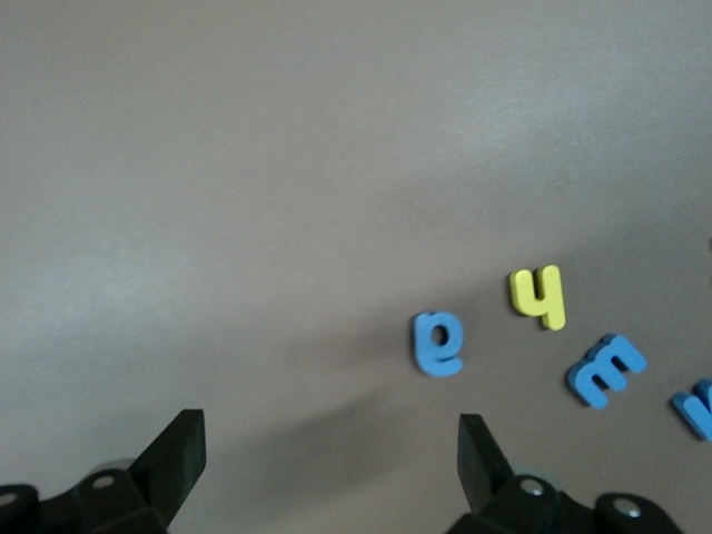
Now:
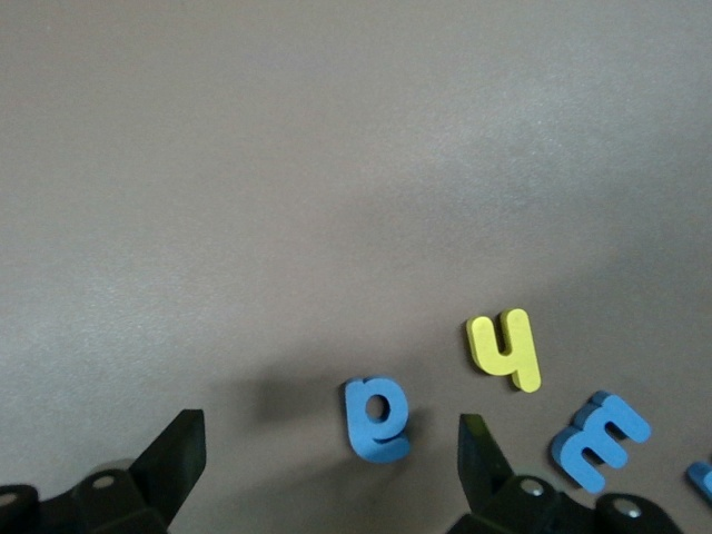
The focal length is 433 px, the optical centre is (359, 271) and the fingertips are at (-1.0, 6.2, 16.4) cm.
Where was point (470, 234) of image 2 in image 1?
[516, 206]
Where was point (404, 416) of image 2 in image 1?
[459, 343]
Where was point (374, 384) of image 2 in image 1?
[438, 317]
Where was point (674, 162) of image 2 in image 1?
[686, 157]
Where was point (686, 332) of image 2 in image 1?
[682, 291]
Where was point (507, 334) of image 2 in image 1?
[542, 284]
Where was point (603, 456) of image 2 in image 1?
[608, 382]
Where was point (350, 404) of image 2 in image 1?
[419, 331]
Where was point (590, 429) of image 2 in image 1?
[599, 361]
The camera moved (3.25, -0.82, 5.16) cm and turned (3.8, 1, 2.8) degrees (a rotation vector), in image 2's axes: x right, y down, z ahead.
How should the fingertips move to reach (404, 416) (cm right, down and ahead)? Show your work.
In image 1: (459, 343)
Lens distortion: small
Corrected for the turn = (459, 343) rotated by (-3.8, -1, -2.8) degrees = (456, 368)
Parallax in x = 456 - 404 = 52 px
Pixels from centre = 456 - 359 = 97 px
Depth = (focal length * move right - pixels from centre * move ahead) / parallax = (433 * 3.25 - 97 * 5.16) / 52 = (1407.25 - 500.52) / 52 = 906.73 / 52 = 17.4 cm
Right of the camera = (x - centre x) * depth / focal length = (404 - 359) * 17.4 / 433 = 1.8 cm
Down from the camera = (y - centre y) * depth / focal length = (416 - 271) * 17.4 / 433 = 5.8 cm
Offset = (right, down, depth) - fingertips = (1.8, 5.8, 17.4) - (-1.0, 6.2, 16.4) = (2.8, -0.4, 1.0) cm
Between the fingers? maybe
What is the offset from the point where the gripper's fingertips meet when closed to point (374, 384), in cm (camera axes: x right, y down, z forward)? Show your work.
In image 1: (438, 317)
Lens distortion: small
Corrected for the turn = (438, 317) rotated by (-3.8, -1, -2.8) degrees = (434, 342)
Parallax in x = 434 - 374 = 60 px
Pixels from centre = 434 - 359 = 75 px
Depth = (focal length * move right - pixels from centre * move ahead) / parallax = (433 * 3.25 - 75 * 5.16) / 60 = (1407.25 - 387) / 60 = 1020.25 / 60 = 17.0 cm
Right of the camera = (x - centre x) * depth / focal length = (374 - 359) * 17.0 / 433 = 0.6 cm
Down from the camera = (y - centre y) * depth / focal length = (384 - 271) * 17.0 / 433 = 4.4 cm
Offset = (right, down, depth) - fingertips = (0.6, 4.4, 17.0) - (-1.0, 6.2, 16.4) = (1.6, -1.8, 0.6) cm
Between the fingers? maybe
